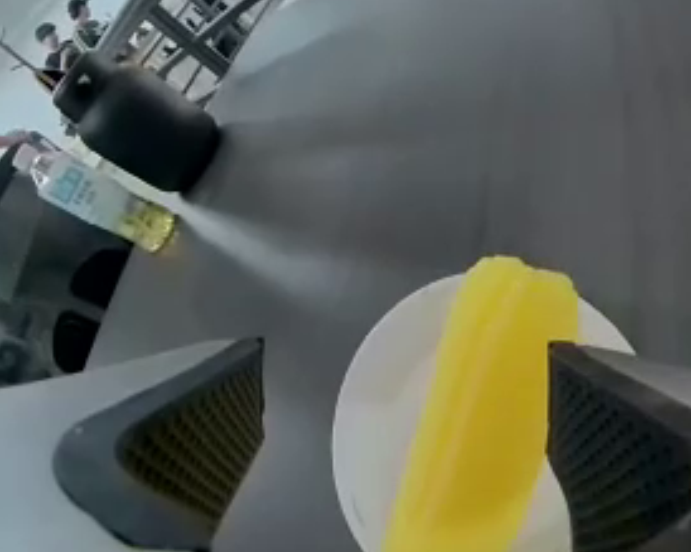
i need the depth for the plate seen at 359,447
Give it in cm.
23 cm
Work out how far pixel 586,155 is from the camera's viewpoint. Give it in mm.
186 mm
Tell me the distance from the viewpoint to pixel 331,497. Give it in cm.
24 cm
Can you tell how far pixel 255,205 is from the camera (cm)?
42 cm
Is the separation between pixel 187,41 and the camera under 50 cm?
No
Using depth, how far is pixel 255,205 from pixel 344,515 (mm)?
303 mm
